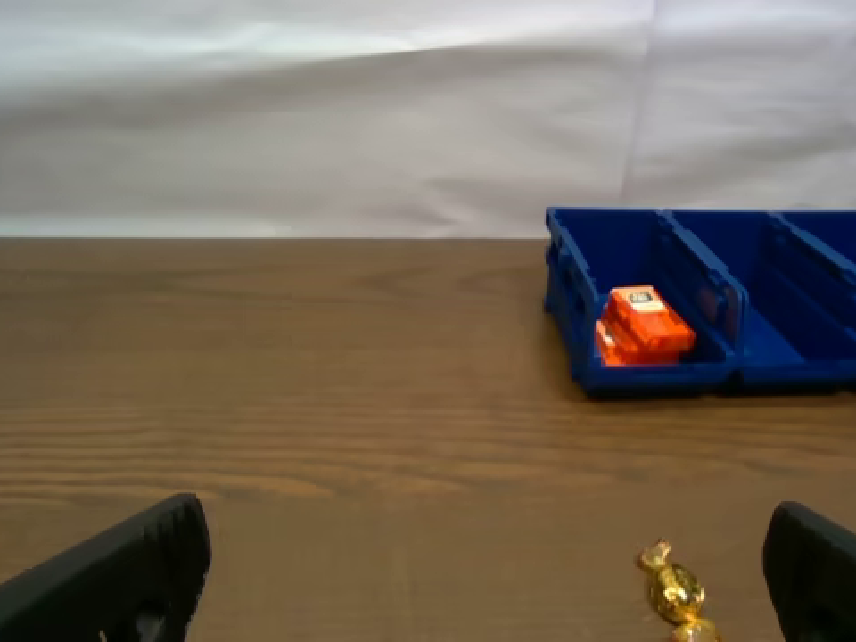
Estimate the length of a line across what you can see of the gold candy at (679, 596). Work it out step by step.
True size ~ 2.4 cm
Opposite edges: (655, 611), (699, 584)
Apparent size = sqrt((699 - 655)**2 + (611 - 584)**2) = 52 px
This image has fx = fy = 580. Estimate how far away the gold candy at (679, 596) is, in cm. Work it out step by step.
Distance from the camera = focal length * true size / apparent size = 580 * 2.4 / 52 = 26.8 cm
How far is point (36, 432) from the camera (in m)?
0.35
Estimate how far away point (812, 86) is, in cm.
55.4
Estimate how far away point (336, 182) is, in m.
0.57
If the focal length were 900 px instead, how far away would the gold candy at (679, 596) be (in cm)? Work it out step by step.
Distance from the camera = focal length * true size / apparent size = 900 * 2.4 / 52 = 41.5 cm
